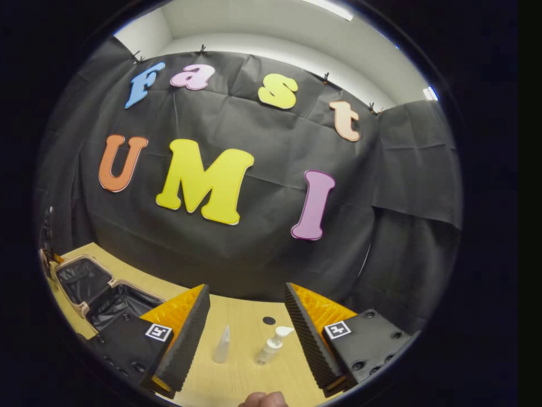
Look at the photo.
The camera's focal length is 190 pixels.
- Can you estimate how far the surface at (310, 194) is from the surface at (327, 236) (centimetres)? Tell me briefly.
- 24.6 centimetres or so.
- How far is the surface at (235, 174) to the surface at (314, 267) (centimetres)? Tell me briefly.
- Close to 61.2 centimetres.
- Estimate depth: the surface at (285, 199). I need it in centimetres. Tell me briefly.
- Close to 77.2 centimetres.
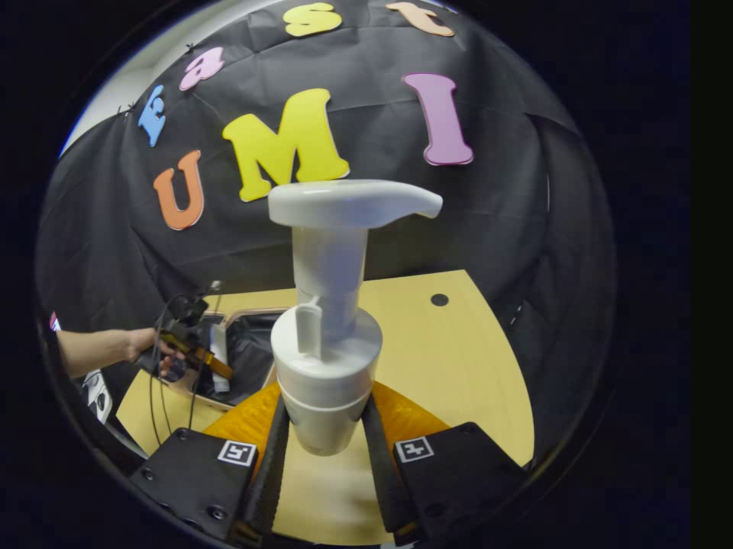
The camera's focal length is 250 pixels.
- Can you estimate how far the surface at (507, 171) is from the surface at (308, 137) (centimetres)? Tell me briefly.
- 63.6 centimetres or so.
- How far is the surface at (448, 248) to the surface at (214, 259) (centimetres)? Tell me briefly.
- Close to 87.5 centimetres.
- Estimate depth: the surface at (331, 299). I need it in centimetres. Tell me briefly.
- Close to 7.5 centimetres.
